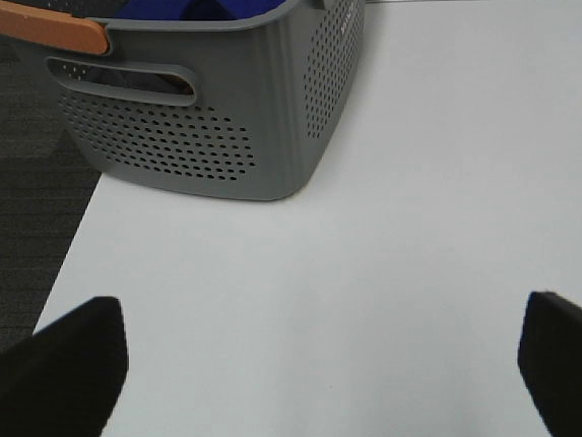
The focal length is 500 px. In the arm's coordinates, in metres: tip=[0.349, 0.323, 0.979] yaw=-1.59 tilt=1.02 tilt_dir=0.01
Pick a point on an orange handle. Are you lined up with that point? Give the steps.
Orange handle: at (51, 28)
Going straight down, the gripper lands: below the picture
Gap right in the picture ~ -0.181 m
Gap up in the picture ~ 0.246 m
Picture right, in the arm's axes = (cos(yaw), sin(yaw)) = (cos(-1.59), sin(-1.59)) = (-0.019, -1.000)
Picture up, in the arm's axes = (-sin(yaw), cos(yaw)) = (1.000, -0.019)
Move = gap right * picture right + gap up * picture up = -0.181 * (-0.019, -1.000) + 0.246 * (1.000, -0.019) = (0.249, 0.176) m
New position = tip + move = (0.349, 0.323) + (0.249, 0.176) = (0.598, 0.499) m
Length of the move = sqrt(0.249**2 + 0.176**2) = 0.305 m
Lined up (within 0.02 m)? 0.305 >= 0.02, so no
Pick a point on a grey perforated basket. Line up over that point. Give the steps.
Grey perforated basket: at (214, 129)
Going straight down, the gripper lands: below the picture
Gap right in the picture ~ -0.089 m
Gap up in the picture ~ 0.236 m
Picture right, in the arm's axes = (cos(yaw), sin(yaw)) = (cos(-1.59), sin(-1.59)) = (-0.019, -1.000)
Picture up, in the arm's axes = (-sin(yaw), cos(yaw)) = (1.000, -0.019)
Move = gap right * picture right + gap up * picture up = -0.089 * (-0.019, -1.000) + 0.236 * (1.000, -0.019) = (0.238, 0.085) m
New position = tip + move = (0.349, 0.323) + (0.238, 0.085) = (0.587, 0.408) m
Length of the move = sqrt(0.238**2 + 0.085**2) = 0.253 m
Lined up to begin with (within 0.02 m)? 0.253 >= 0.02, so no
